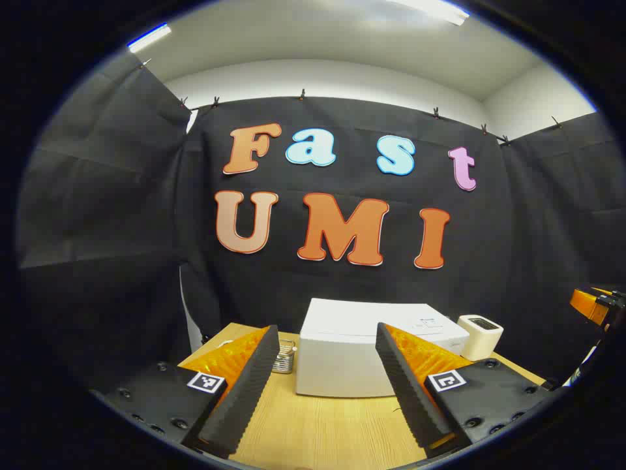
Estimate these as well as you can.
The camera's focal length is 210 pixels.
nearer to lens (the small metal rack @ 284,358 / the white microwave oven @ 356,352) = white microwave oven
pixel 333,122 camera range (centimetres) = 91.1
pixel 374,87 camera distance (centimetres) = 94.2
